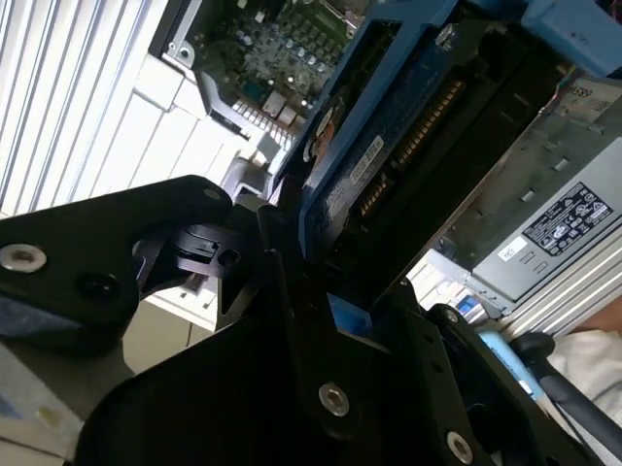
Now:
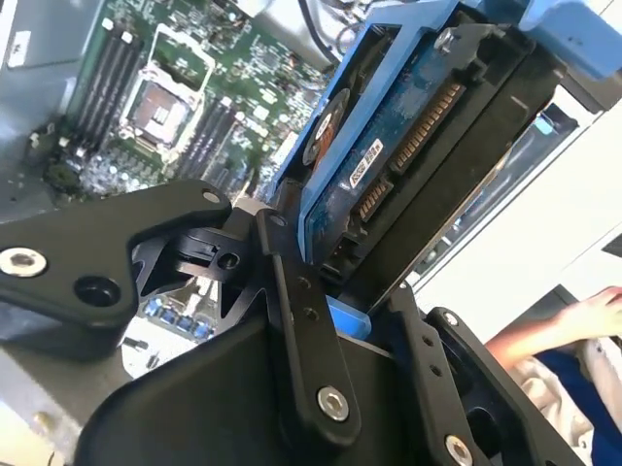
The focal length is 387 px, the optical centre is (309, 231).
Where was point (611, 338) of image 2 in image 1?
out of view
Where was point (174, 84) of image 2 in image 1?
out of view
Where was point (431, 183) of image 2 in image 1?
moved
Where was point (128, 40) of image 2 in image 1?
out of view
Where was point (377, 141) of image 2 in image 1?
moved
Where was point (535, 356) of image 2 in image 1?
out of view
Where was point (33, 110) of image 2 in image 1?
out of view
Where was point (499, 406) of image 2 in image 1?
on the gripper
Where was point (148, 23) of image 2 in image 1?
out of view
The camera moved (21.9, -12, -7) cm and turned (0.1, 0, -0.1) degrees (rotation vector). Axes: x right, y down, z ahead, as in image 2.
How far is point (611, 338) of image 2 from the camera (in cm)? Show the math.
Same point in image 1: out of view, so can't triangulate
Estimated depth ≈ 98.4 cm
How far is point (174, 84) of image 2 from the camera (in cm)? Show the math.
Same point in image 1: out of view, so can't triangulate
Estimated depth ≈ 43.6 cm
